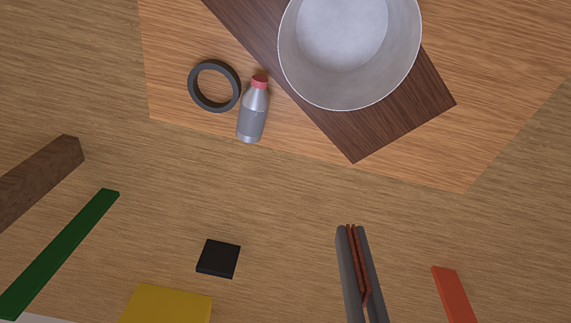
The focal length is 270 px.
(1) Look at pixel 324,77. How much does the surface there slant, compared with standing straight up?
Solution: 13 degrees
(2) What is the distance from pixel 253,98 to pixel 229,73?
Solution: 2.5 inches
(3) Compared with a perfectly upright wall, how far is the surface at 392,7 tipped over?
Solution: 13 degrees
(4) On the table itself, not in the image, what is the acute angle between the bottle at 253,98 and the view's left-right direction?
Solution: 75 degrees
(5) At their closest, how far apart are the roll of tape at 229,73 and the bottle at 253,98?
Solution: 0.3 inches
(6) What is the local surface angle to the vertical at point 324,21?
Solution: 90 degrees
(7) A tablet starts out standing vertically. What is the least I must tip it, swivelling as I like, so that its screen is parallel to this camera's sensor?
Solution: 52 degrees
